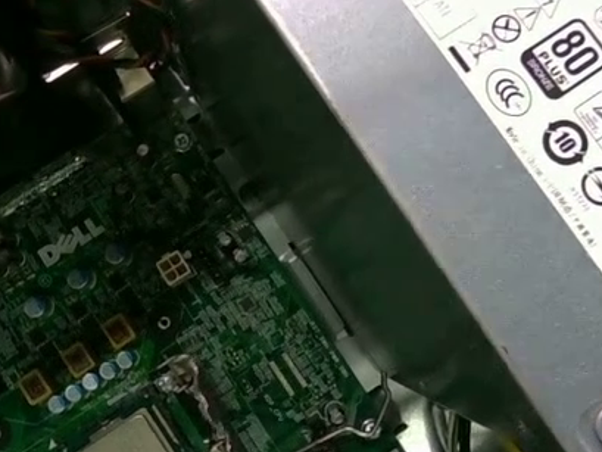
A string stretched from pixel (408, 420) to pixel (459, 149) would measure 167 millimeters.
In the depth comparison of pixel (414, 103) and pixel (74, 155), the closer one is pixel (414, 103).
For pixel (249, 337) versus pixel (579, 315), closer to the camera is pixel (579, 315).
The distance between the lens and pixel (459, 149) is 88 millimeters.
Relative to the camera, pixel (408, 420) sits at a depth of 229 millimeters.
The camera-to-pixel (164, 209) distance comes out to 226 millimeters.
